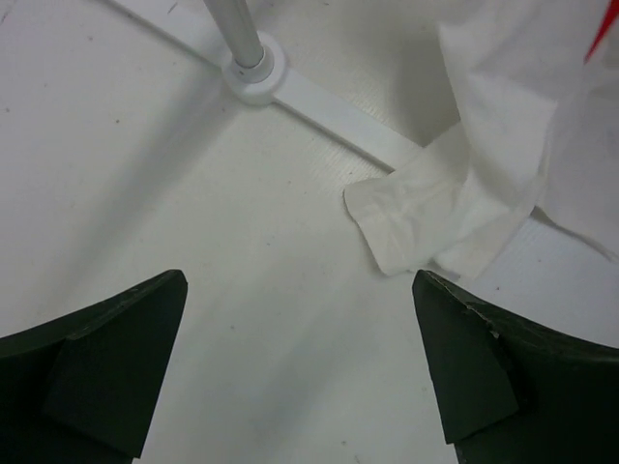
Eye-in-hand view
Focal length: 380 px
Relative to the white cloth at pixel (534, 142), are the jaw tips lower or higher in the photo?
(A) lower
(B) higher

(A) lower

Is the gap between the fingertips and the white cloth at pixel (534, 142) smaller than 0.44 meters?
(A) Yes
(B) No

(A) Yes

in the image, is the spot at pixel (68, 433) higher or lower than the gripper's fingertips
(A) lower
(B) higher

(A) lower

